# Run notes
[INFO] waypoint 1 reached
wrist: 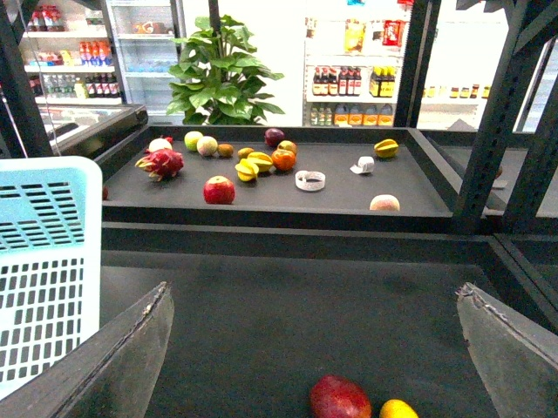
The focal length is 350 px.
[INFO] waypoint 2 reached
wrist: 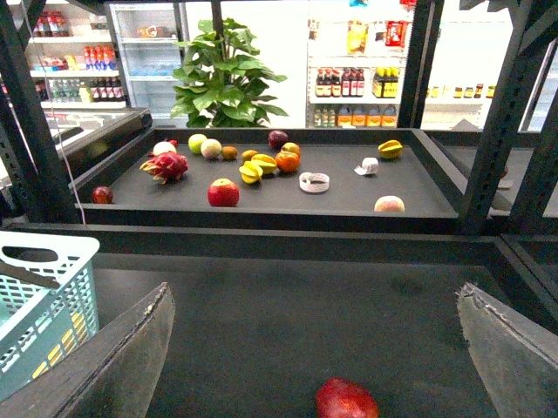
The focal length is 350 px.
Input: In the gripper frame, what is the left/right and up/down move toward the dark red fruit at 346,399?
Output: right: 83 millimetres, down: 391 millimetres
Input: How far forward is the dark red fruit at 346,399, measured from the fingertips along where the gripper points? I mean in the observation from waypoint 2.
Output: 206 millimetres
